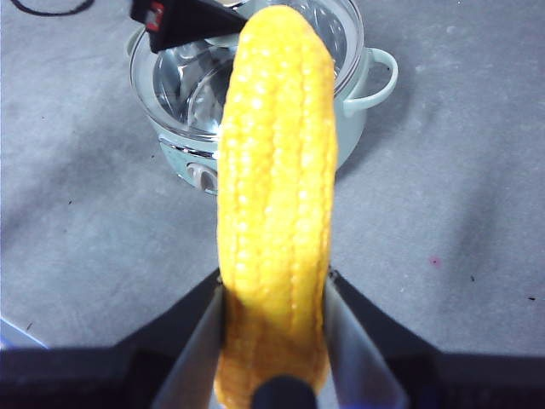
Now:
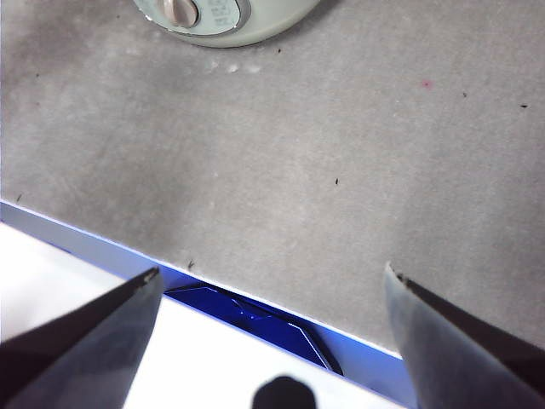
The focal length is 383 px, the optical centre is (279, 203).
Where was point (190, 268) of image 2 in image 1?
out of view
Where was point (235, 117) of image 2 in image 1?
hidden
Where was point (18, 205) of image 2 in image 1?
[27, 333]
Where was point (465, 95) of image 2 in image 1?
[473, 278]
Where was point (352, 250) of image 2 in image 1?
out of view
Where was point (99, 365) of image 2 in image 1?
on the gripper
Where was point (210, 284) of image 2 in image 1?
out of view
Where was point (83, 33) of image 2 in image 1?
[118, 168]
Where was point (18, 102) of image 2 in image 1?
[47, 227]
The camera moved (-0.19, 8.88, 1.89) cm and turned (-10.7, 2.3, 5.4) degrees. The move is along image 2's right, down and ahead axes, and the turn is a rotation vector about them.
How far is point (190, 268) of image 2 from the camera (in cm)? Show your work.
Same point in image 1: out of view, so can't triangulate
Depth by eye ≈ 36.9 cm
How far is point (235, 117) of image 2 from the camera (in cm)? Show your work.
Same point in image 1: hidden, so can't triangulate
Depth by eye ≈ 40.7 cm
